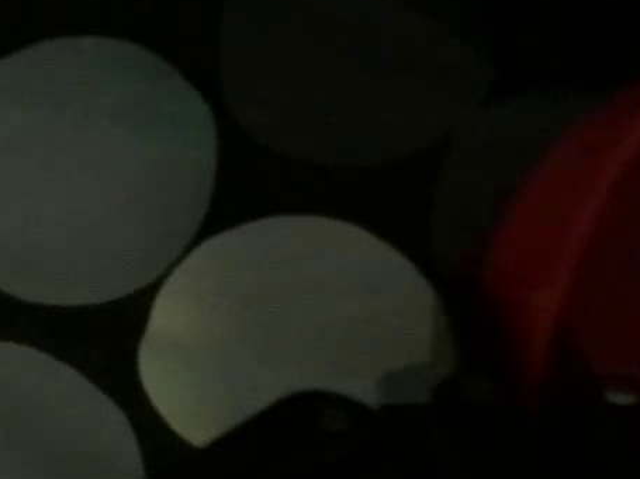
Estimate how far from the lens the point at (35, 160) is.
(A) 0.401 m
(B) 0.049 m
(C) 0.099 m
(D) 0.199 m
D
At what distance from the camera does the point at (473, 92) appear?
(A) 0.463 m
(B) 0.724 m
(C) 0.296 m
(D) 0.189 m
D
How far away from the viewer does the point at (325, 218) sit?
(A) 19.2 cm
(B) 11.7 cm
A
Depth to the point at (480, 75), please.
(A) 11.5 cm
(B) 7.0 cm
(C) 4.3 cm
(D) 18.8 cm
D
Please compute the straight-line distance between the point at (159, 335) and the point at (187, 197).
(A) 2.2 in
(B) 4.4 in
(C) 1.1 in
C
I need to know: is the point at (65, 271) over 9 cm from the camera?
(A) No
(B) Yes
B
